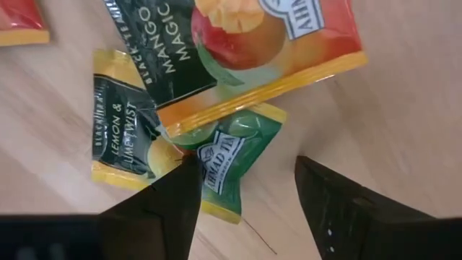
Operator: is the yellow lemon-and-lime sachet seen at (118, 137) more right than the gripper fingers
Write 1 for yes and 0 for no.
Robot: 0
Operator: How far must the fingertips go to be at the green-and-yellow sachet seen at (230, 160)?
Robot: 1.9 cm
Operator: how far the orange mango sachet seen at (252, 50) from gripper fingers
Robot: 5.4 cm
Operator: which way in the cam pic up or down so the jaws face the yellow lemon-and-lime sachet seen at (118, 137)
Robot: Up
